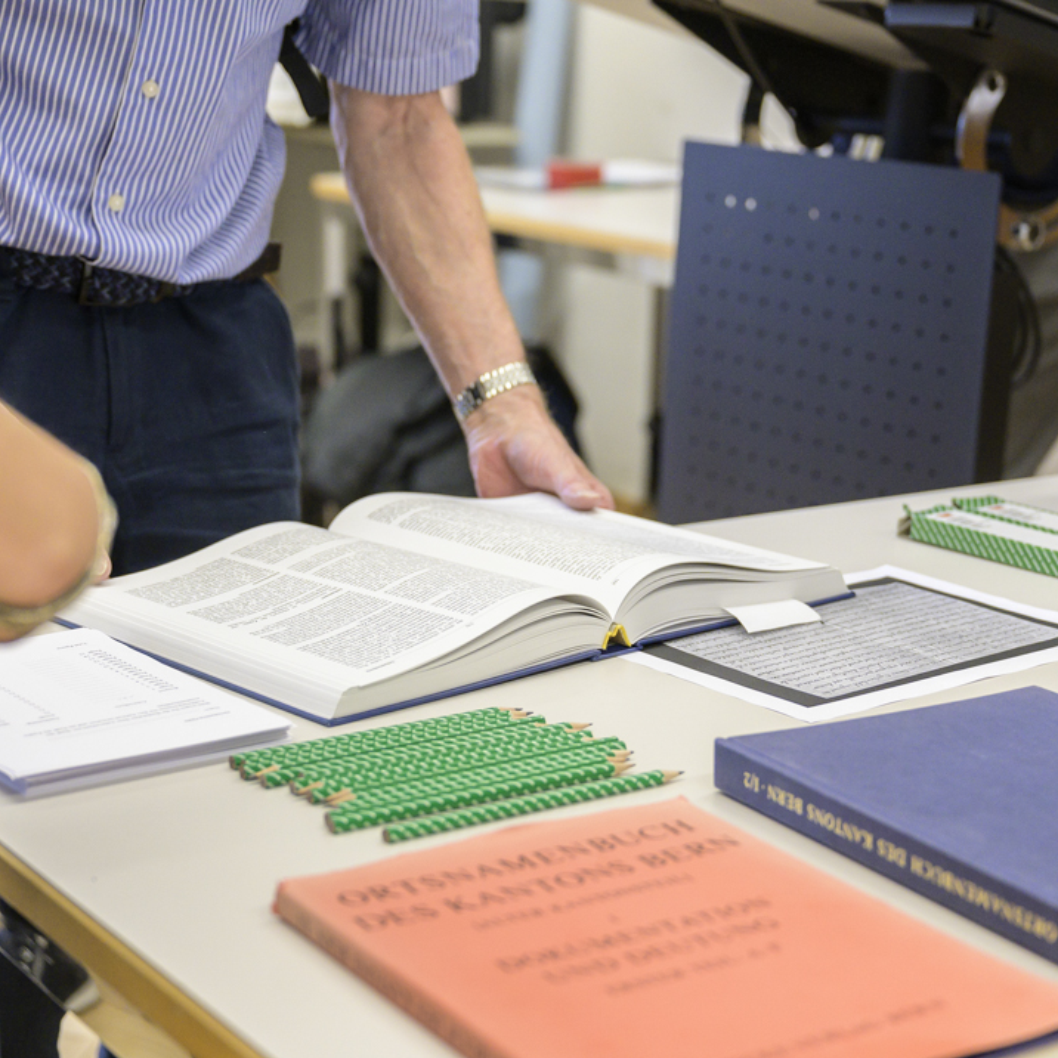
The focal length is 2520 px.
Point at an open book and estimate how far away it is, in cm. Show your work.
Position in the image: (435, 597)
Edges: (68, 619), (834, 571)
Size in pixels = sqrt((834 - 68)**2 + (619 - 571)**2) = 768 px
Real size ~ 38.4 cm
Depth = focal length * real size / size in pixels = 2520 * 38.4 / 768 = 126.0 cm
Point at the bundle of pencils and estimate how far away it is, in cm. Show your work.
Position in the image: (451, 772)
Edges: (246, 775), (678, 772)
Size in pixels = sqrt((678 - 246)**2 + (775 - 772)**2) = 432 px
Real size ~ 18.7 cm
Depth = focal length * real size / size in pixels = 2520 * 18.7 / 432 = 109.1 cm
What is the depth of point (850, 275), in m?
1.98
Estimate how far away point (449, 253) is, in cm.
162.8
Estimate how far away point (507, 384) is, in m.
1.55
